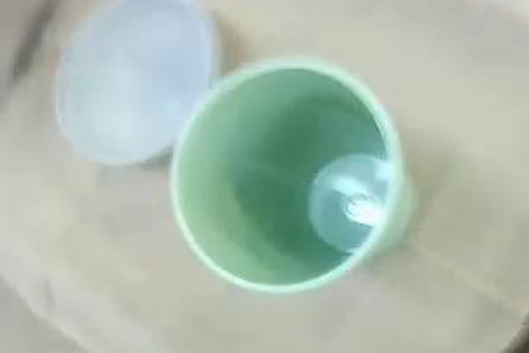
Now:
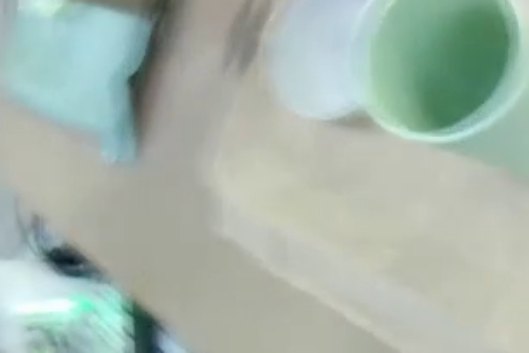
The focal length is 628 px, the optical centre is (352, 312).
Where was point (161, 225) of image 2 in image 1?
out of view
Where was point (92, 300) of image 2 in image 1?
out of view
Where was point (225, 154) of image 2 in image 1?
out of view
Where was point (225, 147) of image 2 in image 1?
out of view
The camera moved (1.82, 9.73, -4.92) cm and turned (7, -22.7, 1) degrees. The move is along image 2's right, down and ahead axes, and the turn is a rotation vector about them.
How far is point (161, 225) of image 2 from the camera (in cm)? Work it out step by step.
Same point in image 1: out of view, so can't triangulate
Estimated depth: about 63.9 cm
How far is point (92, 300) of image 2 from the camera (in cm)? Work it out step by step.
Same point in image 1: out of view, so can't triangulate
Estimated depth: about 96.4 cm
